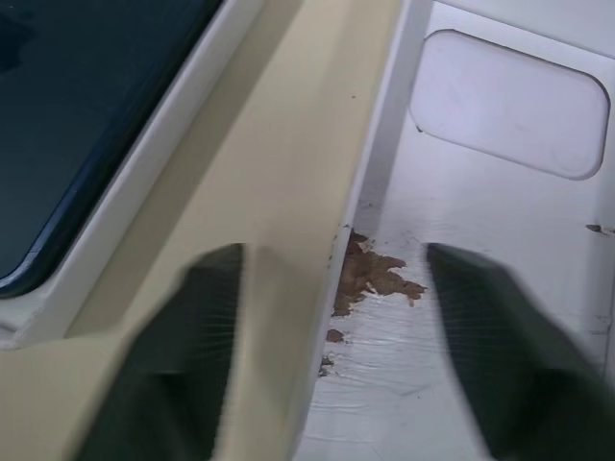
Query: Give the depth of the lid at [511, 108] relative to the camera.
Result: It's 14.3 centimeters away.
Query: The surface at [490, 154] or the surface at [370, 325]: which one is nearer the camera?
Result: The surface at [370, 325], by the look of it.
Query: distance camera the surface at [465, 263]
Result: The camera is 8.2 centimeters from the surface at [465, 263].
